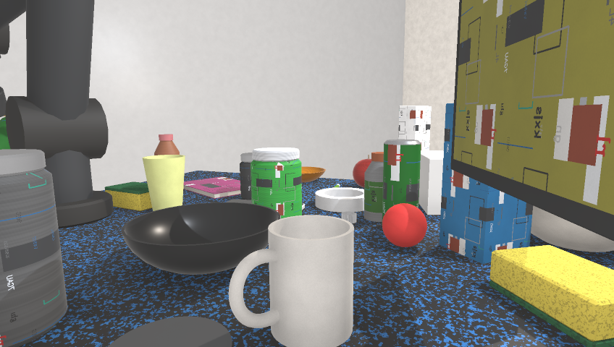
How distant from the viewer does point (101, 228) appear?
57.0 cm

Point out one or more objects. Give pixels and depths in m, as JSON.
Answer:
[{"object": "ball", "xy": [404, 225], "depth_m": 0.451}, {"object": "cup", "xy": [165, 180], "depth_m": 0.643}, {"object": "bowl", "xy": [197, 231], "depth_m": 0.495}]

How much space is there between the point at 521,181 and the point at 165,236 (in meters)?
0.401

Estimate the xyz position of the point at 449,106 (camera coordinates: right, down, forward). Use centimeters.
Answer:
(17.5, -8.3, 45.2)

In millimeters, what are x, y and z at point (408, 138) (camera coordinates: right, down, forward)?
(224, -78, 813)

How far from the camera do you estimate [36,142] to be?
547mm

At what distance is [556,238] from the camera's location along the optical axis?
1.494 feet

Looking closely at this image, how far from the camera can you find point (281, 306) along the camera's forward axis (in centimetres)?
27.2

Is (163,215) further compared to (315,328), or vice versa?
(163,215)

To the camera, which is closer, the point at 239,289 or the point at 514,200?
the point at 239,289

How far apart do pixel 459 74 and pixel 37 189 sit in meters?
0.375

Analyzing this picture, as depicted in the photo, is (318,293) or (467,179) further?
(467,179)

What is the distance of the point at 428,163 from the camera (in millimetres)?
628

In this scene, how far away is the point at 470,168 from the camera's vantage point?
324mm

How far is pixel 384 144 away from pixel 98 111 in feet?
1.554

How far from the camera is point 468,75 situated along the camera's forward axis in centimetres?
33.0

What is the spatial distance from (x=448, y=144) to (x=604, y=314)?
24.1 cm

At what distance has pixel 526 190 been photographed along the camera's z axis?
0.233m
